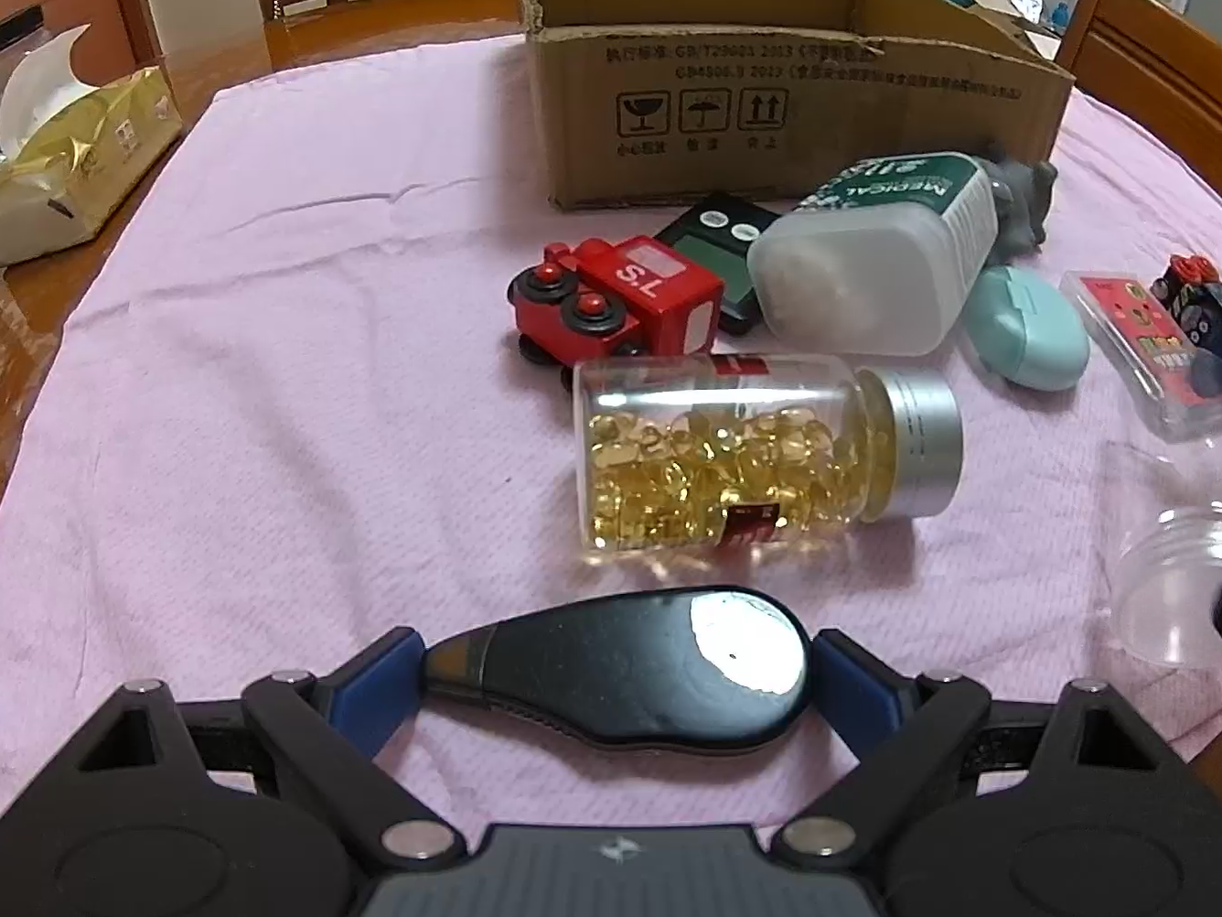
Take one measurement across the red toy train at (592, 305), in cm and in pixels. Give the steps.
Physical size ~ 6.2 cm
Edges: (517, 324), (717, 275)
Apparent size = sqrt((717 - 517)**2 + (324 - 275)**2) = 206 px
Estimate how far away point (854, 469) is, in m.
0.149
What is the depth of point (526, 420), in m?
0.198
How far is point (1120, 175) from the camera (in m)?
0.321
